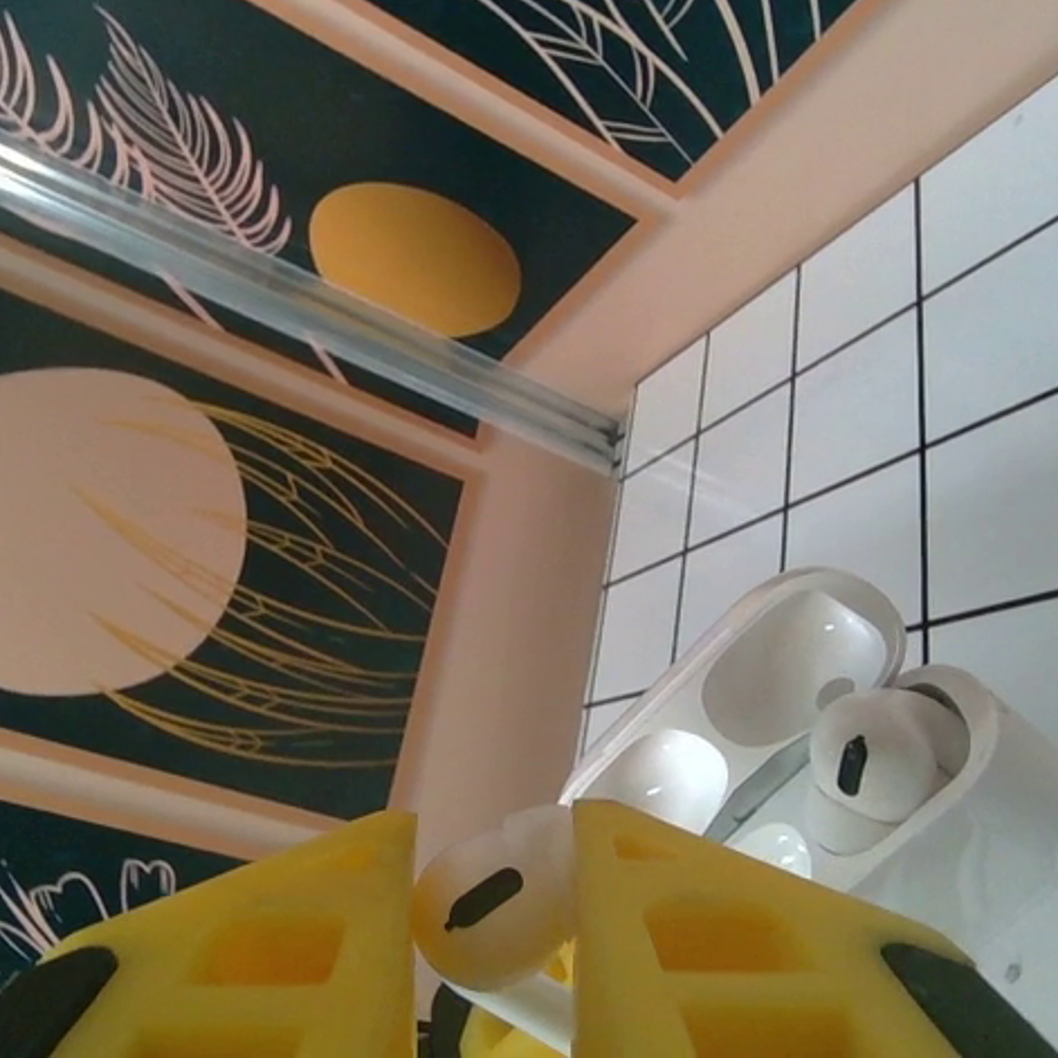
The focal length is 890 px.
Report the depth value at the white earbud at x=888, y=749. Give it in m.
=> Roughly 0.108 meters
